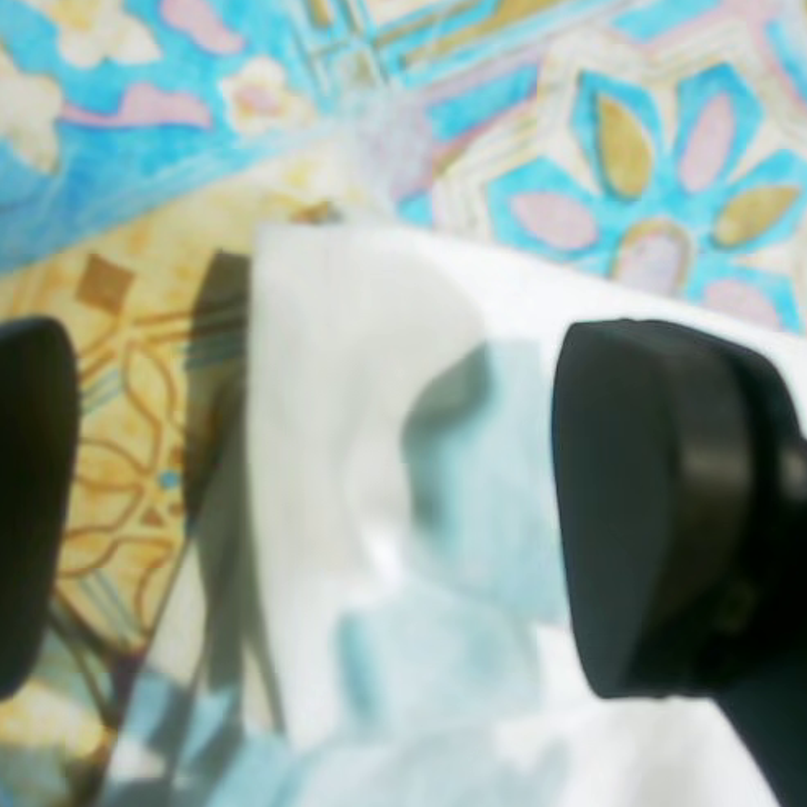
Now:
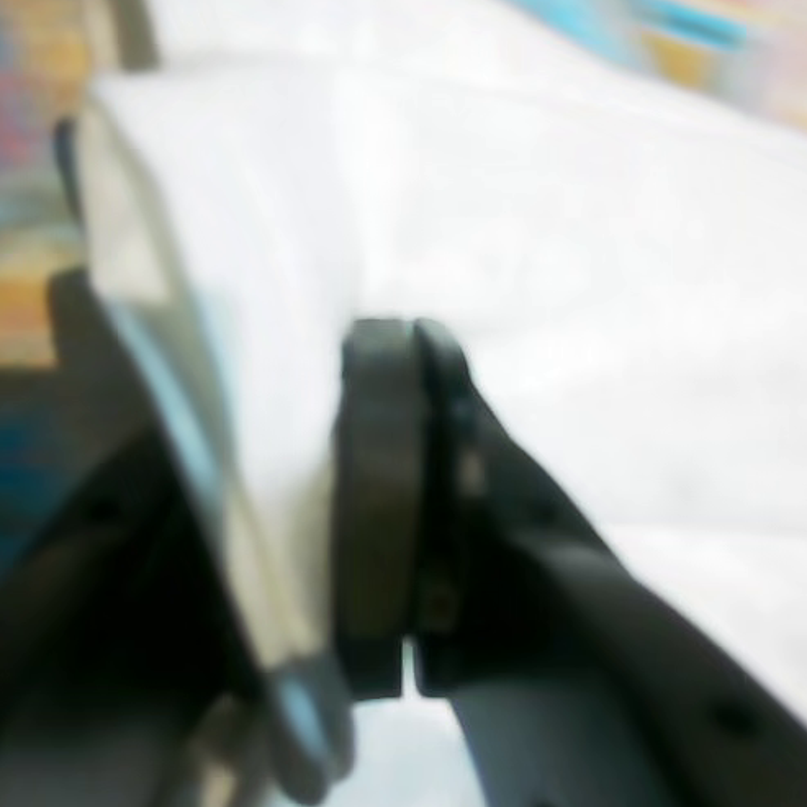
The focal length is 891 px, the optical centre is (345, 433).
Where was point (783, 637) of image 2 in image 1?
[329, 448]
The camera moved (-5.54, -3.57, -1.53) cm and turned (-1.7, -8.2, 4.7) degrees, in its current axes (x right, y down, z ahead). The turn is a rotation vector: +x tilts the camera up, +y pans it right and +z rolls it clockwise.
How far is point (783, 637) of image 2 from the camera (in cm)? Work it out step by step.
In image 1: (329, 448)
Lens distortion: small
Without the rotation = (329, 448) rotated by (1.7, 8.2, -4.7) degrees = (457, 418)
Parallax in x = 457 - 783 = -326 px
Pixels from centre = 457 - 345 = 112 px
Depth = (focal length * move right - pixels from centre * move ahead) / parallax = (891 * (-5.54) - 112 * (-1.53)) / (-326) = (-4936.14 - (-171.36)) / (-326) = -4764.78 / (-326) = 14.6 cm
